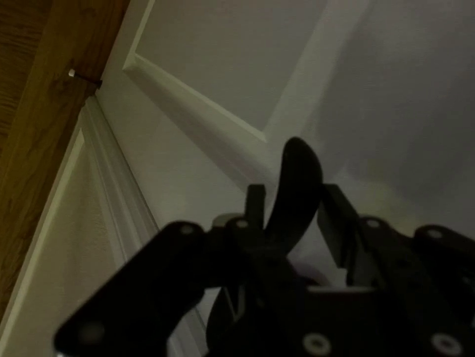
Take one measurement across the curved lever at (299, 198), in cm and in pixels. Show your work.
Physical span ≈ 2.0 cm
Opposite edges: (277, 193), (319, 203)
Span in pixels = sqrt((319 - 277)^2 + (203 - 193)^2) = 43 px
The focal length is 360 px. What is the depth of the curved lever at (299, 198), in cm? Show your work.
Distance from the camera = focal length * physical span / span in pixels = 360 * 2.0 / 43 = 16.7 cm
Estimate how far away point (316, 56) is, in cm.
27.1
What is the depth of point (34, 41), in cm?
88.0
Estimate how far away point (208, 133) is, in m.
0.381
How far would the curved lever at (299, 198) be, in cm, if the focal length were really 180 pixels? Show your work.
Distance from the camera = focal length * physical span / span in pixels = 180 * 2.0 / 43 = 8.4 cm
